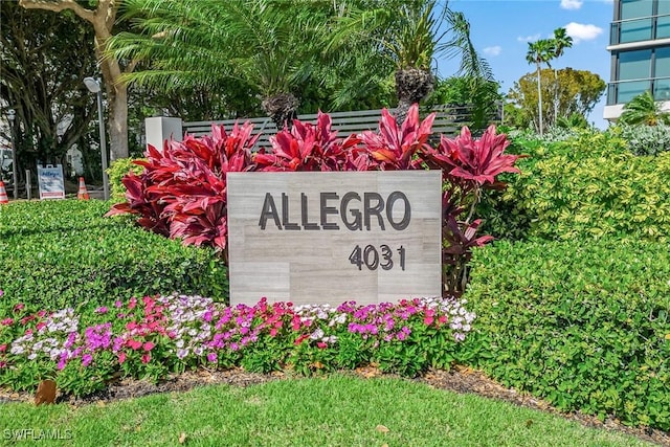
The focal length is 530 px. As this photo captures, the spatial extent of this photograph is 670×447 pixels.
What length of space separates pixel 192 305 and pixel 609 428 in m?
2.75

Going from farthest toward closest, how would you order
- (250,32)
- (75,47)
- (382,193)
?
(75,47) > (250,32) > (382,193)

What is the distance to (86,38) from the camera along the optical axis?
69.5 feet

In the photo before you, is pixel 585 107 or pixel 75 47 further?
pixel 585 107

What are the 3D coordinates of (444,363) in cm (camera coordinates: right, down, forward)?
(73, 94, 354)

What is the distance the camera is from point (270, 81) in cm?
1049

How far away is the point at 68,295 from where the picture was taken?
12.3 feet

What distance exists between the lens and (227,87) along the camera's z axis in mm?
18641

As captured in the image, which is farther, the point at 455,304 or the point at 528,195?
the point at 528,195

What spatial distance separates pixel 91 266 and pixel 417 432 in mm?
2527

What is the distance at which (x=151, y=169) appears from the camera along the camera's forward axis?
5406 mm

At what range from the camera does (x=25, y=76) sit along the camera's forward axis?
70.0 feet

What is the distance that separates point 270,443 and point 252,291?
1.68m

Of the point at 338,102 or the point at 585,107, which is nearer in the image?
the point at 338,102

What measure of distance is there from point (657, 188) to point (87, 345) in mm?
4510

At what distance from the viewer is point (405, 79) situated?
9156mm

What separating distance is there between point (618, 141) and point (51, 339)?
4.77 meters

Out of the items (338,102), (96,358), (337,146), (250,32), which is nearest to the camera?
(96,358)

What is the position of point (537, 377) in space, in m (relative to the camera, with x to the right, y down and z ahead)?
(1.23, 0.93, 3.20)

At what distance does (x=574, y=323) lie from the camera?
9.96 ft

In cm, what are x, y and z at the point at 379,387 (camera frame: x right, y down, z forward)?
(27, 100, 321)

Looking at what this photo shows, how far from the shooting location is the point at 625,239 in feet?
14.1

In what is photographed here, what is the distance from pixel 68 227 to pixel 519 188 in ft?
14.2
